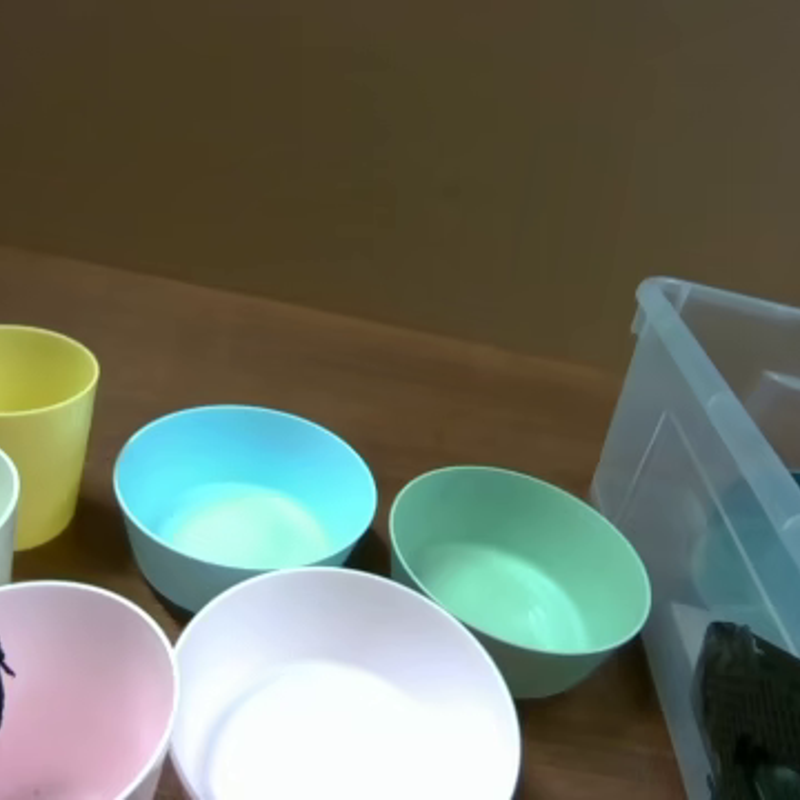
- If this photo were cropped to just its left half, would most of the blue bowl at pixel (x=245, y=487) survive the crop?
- Yes
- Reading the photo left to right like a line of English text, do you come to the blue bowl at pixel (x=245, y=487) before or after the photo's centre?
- Before
